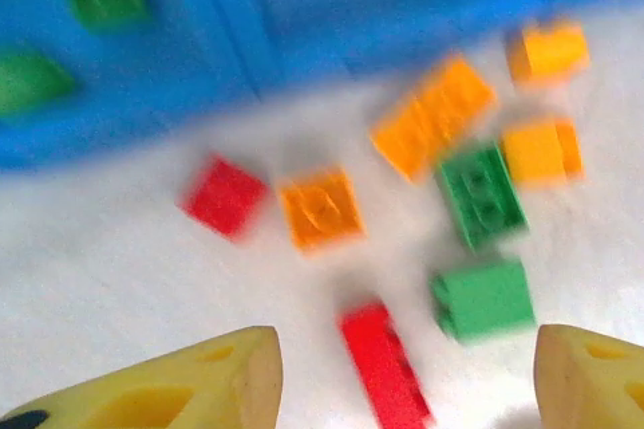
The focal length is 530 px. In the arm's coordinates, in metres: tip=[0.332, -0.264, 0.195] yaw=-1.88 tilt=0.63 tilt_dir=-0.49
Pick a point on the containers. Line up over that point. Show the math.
Containers: at (383, 46)
Spot straight below the gripper: (358, 280)
Gap right in the picture ≈ 0.008 m
Gap up in the picture ≈ 0.106 m
Picture right, in the arm's axes = (cos(yaw), sin(yaw)) = (cos(-1.88), sin(-1.88)) = (-0.304, -0.953)
Picture up, in the arm's axes = (-sin(yaw), cos(yaw)) = (0.953, -0.304)
Move = gap right * picture right + gap up * picture up = 0.008 * (-0.304, -0.953) + 0.106 * (0.953, -0.304) = (0.099, -0.040) m
Target = tip + move = (0.332, -0.264) + (0.099, -0.040) = (0.431, -0.304) m
Length of the move = sqrt(0.099^2 + (-0.040)^2) = 0.107 m
Lined up to begin with (within 0.02 m)? 0.107 >= 0.02, so no
